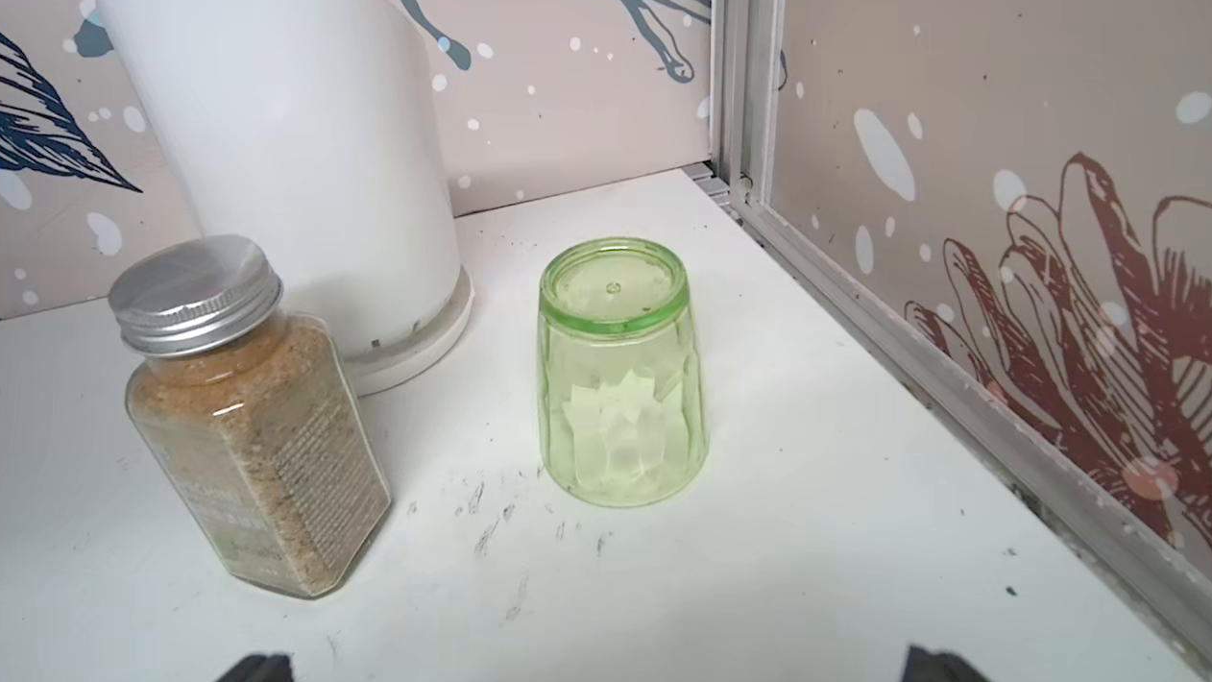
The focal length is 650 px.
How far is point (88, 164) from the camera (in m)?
0.426
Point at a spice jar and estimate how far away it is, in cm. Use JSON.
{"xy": [241, 401], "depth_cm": 18.6}
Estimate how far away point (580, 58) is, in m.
0.493
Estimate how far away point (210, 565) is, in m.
0.249
